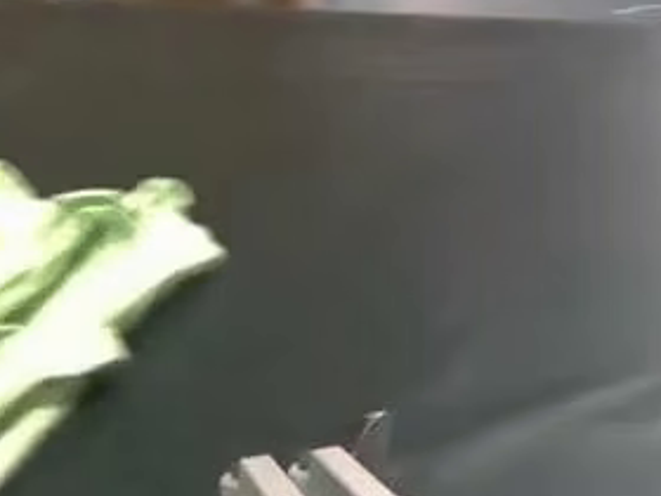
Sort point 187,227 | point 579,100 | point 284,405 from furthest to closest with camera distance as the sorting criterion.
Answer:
point 579,100
point 187,227
point 284,405

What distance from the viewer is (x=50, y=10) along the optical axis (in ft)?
2.419

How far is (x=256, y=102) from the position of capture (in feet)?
1.749

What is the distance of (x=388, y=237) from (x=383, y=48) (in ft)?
0.734

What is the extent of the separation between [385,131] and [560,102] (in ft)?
0.357

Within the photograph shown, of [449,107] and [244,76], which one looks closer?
[449,107]

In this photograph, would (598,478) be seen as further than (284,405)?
No

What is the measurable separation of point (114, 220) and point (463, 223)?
16.0 cm

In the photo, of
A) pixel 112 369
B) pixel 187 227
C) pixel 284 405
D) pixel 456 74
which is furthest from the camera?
pixel 456 74

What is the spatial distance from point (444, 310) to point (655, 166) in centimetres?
15.2

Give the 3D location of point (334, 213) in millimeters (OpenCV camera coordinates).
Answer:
(4, -18, 415)

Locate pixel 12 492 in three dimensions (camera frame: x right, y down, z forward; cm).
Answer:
(-11.2, 8.8, 31.1)

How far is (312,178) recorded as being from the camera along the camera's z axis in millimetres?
446

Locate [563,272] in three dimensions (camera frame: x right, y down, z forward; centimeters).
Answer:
(10.6, 1.1, 34.4)

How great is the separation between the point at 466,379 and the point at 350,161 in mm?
183

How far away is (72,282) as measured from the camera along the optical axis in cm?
35.4

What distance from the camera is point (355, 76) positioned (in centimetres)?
53.9

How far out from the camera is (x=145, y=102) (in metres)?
0.560

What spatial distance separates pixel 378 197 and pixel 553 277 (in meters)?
0.114

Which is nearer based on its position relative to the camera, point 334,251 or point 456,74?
point 334,251

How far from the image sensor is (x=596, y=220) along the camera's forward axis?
1.210 ft

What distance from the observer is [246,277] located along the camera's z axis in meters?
0.386

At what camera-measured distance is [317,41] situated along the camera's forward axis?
59.6cm
